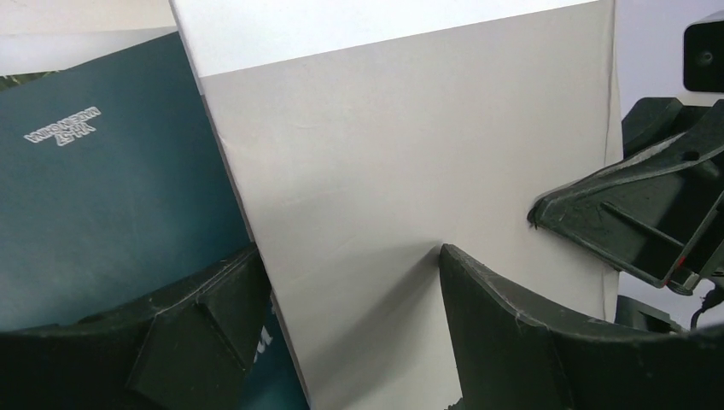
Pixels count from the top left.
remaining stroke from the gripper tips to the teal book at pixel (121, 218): 5 millimeters
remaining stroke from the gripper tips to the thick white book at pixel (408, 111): 31 millimeters
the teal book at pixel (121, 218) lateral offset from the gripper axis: 91 millimeters to the left
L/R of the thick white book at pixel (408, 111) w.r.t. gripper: right
